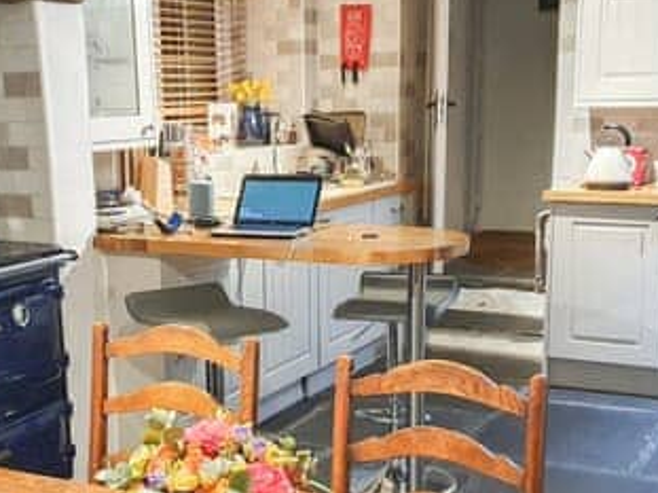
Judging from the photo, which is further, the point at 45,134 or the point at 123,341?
the point at 45,134

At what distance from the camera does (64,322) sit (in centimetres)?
357

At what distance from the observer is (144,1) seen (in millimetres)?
3945

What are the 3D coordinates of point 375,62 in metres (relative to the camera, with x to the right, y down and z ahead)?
(0.26, -1.03, 5.87)

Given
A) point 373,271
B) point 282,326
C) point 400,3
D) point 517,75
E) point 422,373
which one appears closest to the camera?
point 422,373

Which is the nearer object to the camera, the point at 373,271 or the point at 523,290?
the point at 373,271

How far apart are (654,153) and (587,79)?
1.79ft

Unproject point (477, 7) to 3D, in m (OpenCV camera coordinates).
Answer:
(1.09, -1.76, 7.83)

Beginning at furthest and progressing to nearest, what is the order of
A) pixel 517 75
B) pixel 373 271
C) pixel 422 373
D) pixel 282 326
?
pixel 517 75 > pixel 373 271 > pixel 282 326 > pixel 422 373

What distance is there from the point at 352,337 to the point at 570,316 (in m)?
1.08

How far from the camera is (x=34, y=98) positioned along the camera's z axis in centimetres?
343

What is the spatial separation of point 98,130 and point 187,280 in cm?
64

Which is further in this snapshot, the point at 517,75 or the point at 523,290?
the point at 517,75

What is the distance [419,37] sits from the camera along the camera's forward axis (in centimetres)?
623

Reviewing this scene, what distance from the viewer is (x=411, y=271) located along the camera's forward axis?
3.29m

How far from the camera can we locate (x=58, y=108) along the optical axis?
3481 mm

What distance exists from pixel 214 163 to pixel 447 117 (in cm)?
187

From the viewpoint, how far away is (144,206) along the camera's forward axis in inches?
163

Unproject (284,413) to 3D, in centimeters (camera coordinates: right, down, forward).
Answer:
(-21, 78, 472)

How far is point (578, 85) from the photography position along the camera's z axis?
16.4 ft

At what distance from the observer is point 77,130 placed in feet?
11.7

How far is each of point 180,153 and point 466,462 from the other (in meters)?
2.95

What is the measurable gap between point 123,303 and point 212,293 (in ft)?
1.23
